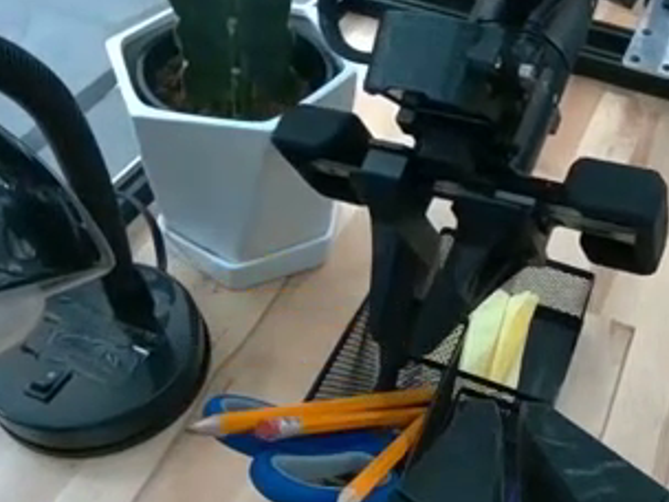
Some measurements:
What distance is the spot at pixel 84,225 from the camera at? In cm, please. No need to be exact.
About 24 centimetres

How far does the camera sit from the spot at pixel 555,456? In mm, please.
About 80 millimetres

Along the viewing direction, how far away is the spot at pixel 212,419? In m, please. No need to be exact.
About 0.27 metres

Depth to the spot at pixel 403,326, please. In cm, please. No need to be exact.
About 32 centimetres

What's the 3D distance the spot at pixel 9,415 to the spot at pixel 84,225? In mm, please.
About 210 millimetres

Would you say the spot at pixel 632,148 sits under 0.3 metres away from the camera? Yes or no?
No

